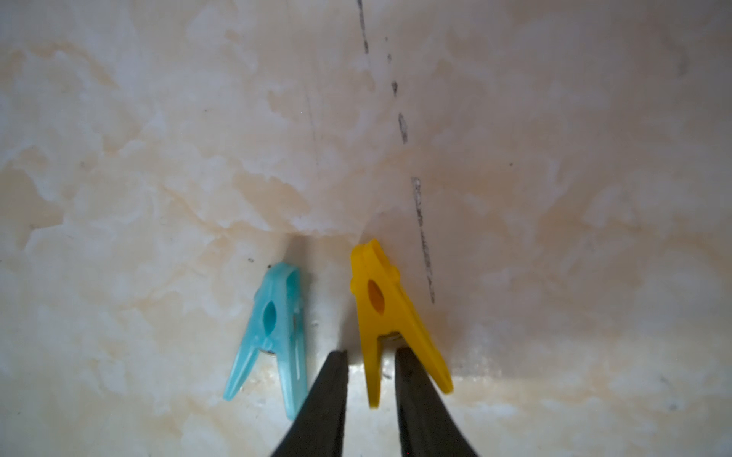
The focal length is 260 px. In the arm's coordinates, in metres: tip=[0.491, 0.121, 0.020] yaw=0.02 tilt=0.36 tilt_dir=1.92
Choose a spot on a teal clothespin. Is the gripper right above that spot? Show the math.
Teal clothespin: pixel (277, 327)
Spot straight below the gripper: (368, 371)
Gap right in the picture ≈ -0.031 m
Gap up in the picture ≈ 0.018 m
Picture right, in the arm's axes = (cos(yaw), sin(yaw)) = (cos(0.02), sin(0.02)) = (1.000, 0.020)
Picture up, in the arm's axes = (-sin(yaw), cos(yaw)) = (-0.020, 1.000)
Move = gap right · picture right + gap up · picture up = -0.031 · (1.000, 0.020) + 0.018 · (-0.020, 1.000) = (-0.031, 0.017) m
Target = tip + move = (0.491, 0.121) + (-0.031, 0.017) = (0.460, 0.138) m
Distance to move = √((-0.031)² + 0.017²) = 0.035 m
Lined up (within 0.02 m)? 0.035 ≥ 0.02, so no
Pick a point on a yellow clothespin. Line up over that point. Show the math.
Yellow clothespin: pixel (386, 307)
Spot straight below the gripper: (368, 371)
Gap right in the picture ≈ 0.007 m
Gap up in the picture ≈ 0.028 m
Picture right, in the arm's axes = (cos(yaw), sin(yaw)) = (cos(0.02), sin(0.02)) = (1.000, 0.020)
Picture up, in the arm's axes = (-sin(yaw), cos(yaw)) = (-0.020, 1.000)
Move = gap right · picture right + gap up · picture up = 0.007 · (1.000, 0.020) + 0.028 · (-0.020, 1.000) = (0.006, 0.028) m
Target = tip + move = (0.491, 0.121) + (0.006, 0.028) = (0.497, 0.149) m
Distance to move = √(0.006² + 0.028²) = 0.029 m
Lined up to begin with (within 0.02 m)? 0.029 ≥ 0.02, so no
